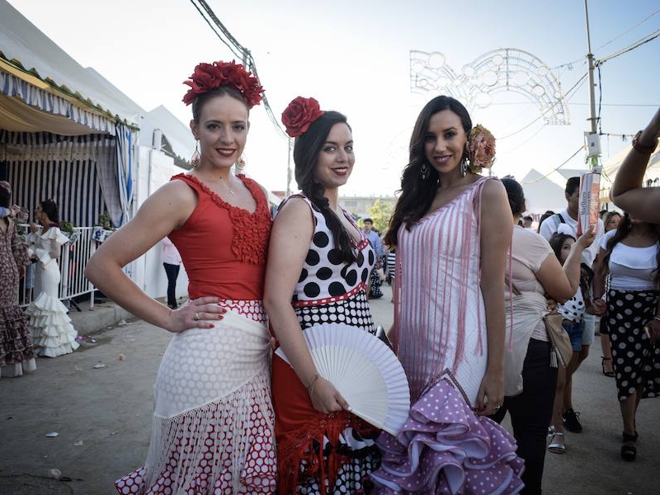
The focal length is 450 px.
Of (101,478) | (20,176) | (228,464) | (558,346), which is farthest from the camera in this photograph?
(20,176)

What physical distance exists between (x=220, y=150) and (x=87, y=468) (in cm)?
236

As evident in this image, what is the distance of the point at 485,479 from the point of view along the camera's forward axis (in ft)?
4.89

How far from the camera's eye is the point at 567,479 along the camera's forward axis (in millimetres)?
3049

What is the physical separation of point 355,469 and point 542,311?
1.30 m

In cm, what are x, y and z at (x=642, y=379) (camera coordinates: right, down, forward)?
(249, 106, 368)

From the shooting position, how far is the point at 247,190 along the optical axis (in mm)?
1922

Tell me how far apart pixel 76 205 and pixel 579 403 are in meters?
8.79

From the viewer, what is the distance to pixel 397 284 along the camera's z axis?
2.13 metres

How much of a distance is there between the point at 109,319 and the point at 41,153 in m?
3.81

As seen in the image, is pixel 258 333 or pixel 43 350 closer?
pixel 258 333

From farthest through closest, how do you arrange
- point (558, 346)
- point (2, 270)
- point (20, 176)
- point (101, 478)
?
point (20, 176) > point (2, 270) > point (101, 478) > point (558, 346)

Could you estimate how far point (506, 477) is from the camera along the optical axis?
150cm

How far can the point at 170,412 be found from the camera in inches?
61.9

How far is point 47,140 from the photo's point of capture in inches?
330

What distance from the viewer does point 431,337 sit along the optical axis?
182 centimetres

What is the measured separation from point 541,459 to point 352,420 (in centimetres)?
106

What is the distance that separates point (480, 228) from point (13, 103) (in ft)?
23.1

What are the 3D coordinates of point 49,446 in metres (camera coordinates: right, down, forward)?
(-1.95, 1.39, 3.06)

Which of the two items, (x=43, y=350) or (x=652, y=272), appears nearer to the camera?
(x=652, y=272)

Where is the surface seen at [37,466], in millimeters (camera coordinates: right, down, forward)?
(-1853, 1388, 2781)

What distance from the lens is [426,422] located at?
1524mm

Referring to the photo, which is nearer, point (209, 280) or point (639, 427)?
point (209, 280)
